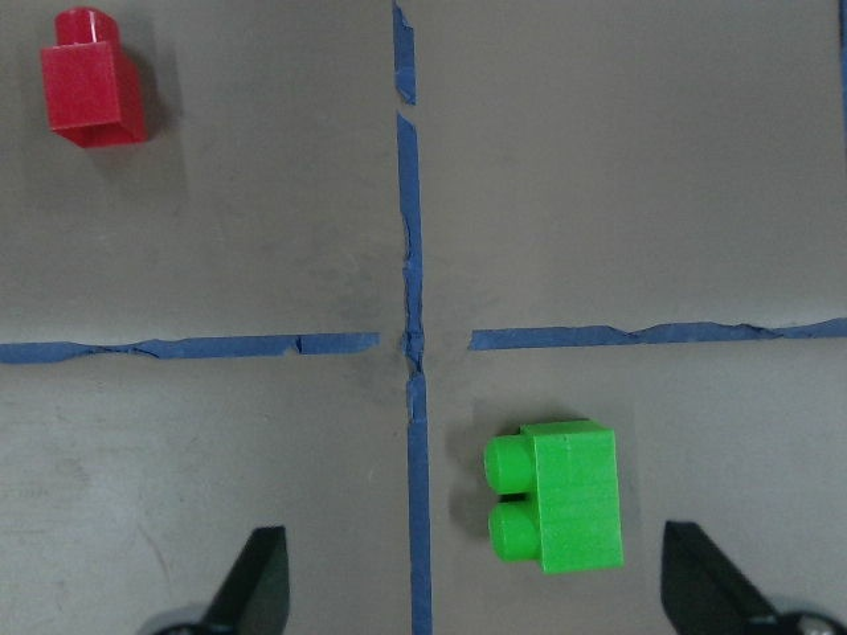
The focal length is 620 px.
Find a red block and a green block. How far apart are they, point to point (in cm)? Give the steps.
Red block: at (93, 91), depth ~ 26.9 cm
Green block: at (560, 523), depth ~ 27.8 cm
Difference across the image ~ 28.2 cm
Depth difference = 27.8 - 26.9 = 0.9 cm
Distance = sqrt(difference across the image**2 + depth difference**2) = sqrt(28.2**2 + 0.9**2) = 28.2 cm
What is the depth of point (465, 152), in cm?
31.2
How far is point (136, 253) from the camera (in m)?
0.301
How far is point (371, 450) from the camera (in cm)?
30.9
